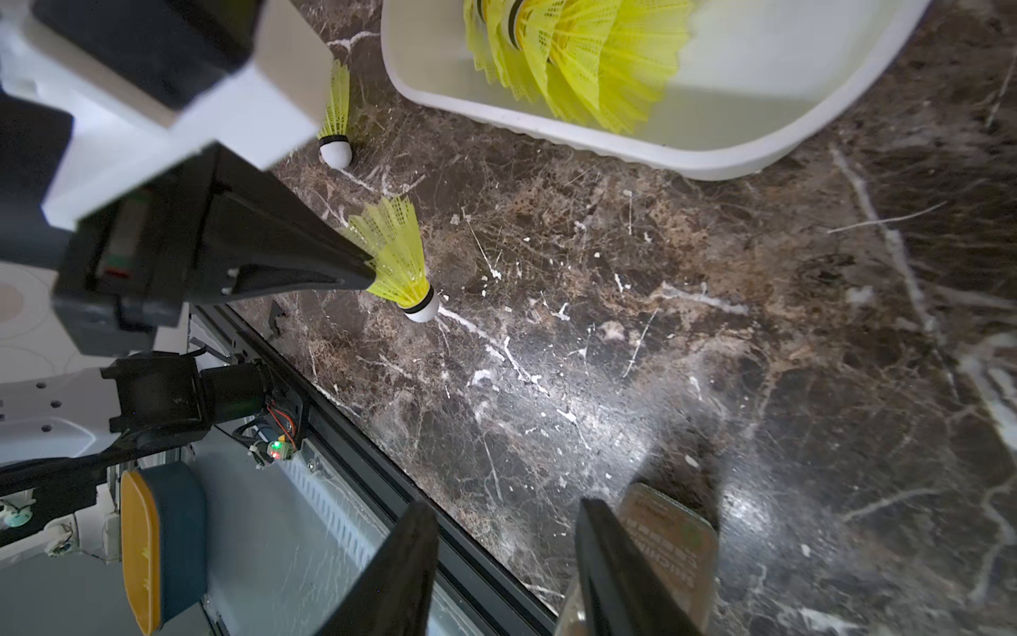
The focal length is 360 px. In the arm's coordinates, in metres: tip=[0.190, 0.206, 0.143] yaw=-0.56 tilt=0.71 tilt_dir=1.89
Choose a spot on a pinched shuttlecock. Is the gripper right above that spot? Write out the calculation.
Pinched shuttlecock: pixel (393, 253)
Going straight down, the gripper lands at: (638, 402)
Error right in the picture ≈ -0.121 m
Error up in the picture ≈ 0.082 m
Picture right, in the arm's axes = (cos(yaw), sin(yaw)) = (cos(-0.56), sin(-0.56)) = (0.847, -0.531)
Picture up, in the arm's axes = (-sin(yaw), cos(yaw)) = (0.531, 0.847)
Move = error right × picture right + error up × picture up = -0.121 × (0.847, -0.531) + 0.082 × (0.531, 0.847) = (-0.059, 0.134) m
Goal = tip + move = (0.190, 0.206) + (-0.059, 0.134) = (0.131, 0.340) m
Length of the move = √((-0.059)² + 0.134²) = 0.146 m
Lined up (within 0.02 m)? 0.146 ≥ 0.02, so no
